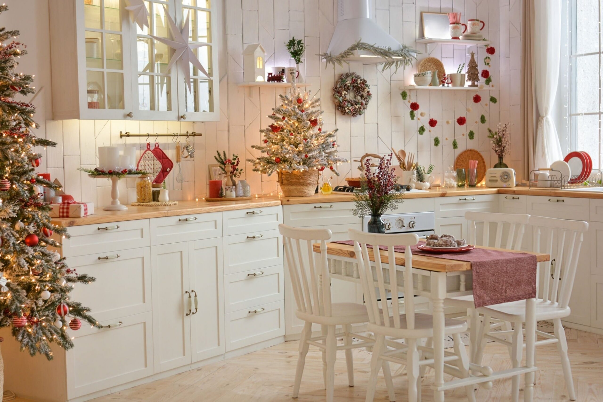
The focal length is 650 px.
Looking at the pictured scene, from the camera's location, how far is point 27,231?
9.19 feet

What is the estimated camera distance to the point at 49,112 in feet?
12.1

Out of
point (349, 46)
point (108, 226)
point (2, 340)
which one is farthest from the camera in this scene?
point (349, 46)

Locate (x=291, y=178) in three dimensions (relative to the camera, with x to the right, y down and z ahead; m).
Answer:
(-0.07, -0.15, 4.36)

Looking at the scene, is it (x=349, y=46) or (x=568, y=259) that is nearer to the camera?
(x=568, y=259)

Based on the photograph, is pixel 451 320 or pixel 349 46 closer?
pixel 451 320

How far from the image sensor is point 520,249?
15.2 feet

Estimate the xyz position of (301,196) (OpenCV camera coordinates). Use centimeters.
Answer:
(0, -3, 438)

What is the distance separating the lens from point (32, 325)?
9.16ft

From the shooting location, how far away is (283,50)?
187 inches

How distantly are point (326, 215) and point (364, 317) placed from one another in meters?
1.31

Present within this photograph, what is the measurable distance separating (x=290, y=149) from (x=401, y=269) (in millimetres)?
1715

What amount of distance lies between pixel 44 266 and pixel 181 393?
1072 millimetres

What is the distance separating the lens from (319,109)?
4.85m

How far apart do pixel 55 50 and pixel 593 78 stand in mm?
3931

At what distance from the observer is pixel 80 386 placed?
3236mm

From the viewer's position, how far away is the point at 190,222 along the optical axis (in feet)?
12.1

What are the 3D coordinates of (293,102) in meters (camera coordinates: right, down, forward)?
(-0.05, -0.66, 4.36)

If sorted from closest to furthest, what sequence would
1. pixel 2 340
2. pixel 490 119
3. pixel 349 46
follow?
pixel 2 340 < pixel 349 46 < pixel 490 119

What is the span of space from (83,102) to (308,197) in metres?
1.55

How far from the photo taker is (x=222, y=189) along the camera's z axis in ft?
14.0

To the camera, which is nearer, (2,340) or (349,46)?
(2,340)

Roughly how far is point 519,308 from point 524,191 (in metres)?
1.81
